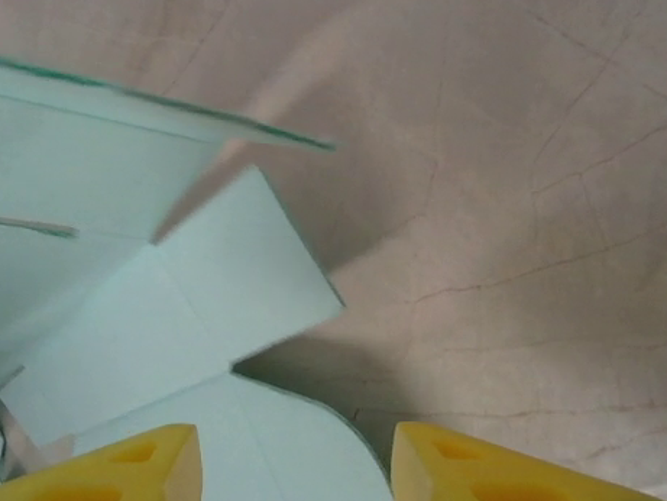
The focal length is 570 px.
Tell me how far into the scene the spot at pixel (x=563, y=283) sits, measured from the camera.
4.2 inches

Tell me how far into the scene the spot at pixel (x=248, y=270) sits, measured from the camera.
5.2 inches

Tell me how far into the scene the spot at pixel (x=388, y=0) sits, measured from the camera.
4.5 inches

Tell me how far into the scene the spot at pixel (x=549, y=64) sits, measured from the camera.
3.9 inches

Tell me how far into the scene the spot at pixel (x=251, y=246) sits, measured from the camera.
5.0 inches

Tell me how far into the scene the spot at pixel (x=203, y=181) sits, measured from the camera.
6.3 inches

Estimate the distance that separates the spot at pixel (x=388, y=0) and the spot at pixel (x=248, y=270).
2.6 inches

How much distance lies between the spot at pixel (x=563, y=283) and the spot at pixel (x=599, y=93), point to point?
1.3 inches

